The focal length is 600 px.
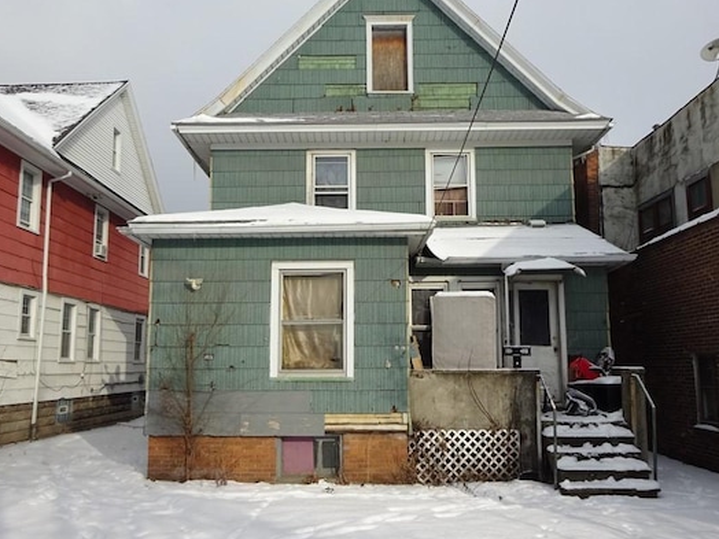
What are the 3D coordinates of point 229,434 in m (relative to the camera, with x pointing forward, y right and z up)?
(8.79, -1.90, -2.42)

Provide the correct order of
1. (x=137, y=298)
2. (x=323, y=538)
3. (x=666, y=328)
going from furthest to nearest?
(x=137, y=298) → (x=666, y=328) → (x=323, y=538)

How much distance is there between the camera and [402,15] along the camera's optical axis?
1340 centimetres

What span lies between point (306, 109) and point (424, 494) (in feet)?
27.7

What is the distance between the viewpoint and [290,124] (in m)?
12.4

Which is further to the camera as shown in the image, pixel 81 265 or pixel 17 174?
pixel 81 265

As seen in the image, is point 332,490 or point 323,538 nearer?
point 323,538

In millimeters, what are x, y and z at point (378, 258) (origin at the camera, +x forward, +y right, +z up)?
(9045, 278, 164)

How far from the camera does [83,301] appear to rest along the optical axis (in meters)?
15.3

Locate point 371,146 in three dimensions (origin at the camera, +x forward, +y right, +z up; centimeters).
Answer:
(1276, 25, 261)

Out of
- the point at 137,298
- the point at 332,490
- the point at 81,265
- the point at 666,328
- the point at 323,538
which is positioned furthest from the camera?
the point at 137,298

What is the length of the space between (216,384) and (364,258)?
9.51 ft

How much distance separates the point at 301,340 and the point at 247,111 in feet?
20.3

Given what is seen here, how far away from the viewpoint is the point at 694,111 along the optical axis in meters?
13.6

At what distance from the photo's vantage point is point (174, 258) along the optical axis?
919 centimetres

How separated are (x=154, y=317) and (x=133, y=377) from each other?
33.0ft

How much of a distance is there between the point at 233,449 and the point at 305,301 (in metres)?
2.42

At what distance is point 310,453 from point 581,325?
5.84 m

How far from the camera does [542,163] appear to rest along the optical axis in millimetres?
12730

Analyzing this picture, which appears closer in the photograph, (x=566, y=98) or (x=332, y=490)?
(x=332, y=490)

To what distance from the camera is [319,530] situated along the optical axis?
249 inches

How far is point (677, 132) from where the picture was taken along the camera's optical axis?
14358 mm

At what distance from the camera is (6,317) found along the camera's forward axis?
39.4 feet
